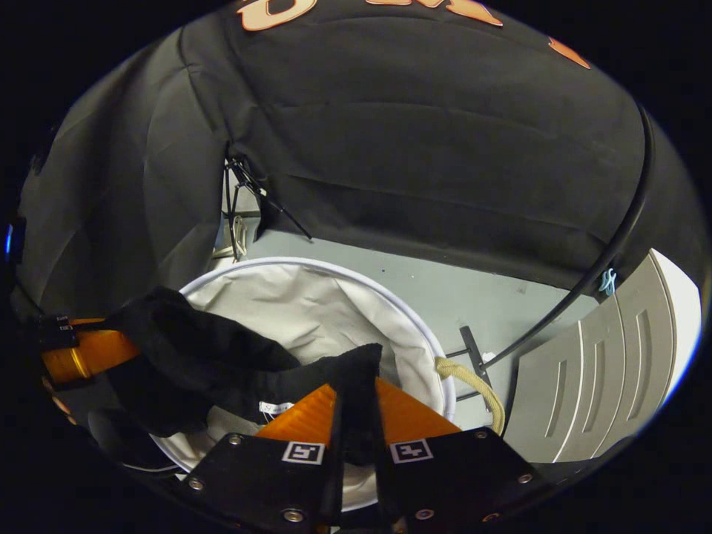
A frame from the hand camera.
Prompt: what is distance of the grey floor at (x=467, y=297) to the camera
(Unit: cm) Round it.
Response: ~78 centimeters

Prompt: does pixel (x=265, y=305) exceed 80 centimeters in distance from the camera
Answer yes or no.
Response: no

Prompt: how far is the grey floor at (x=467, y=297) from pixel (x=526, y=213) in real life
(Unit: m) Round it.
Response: ~0.39 meters

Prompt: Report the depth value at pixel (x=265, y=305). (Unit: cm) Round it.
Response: ~34 centimeters

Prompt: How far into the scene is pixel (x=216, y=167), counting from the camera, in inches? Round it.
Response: ~27 inches

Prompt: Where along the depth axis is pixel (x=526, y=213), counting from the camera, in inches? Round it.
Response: ~24 inches

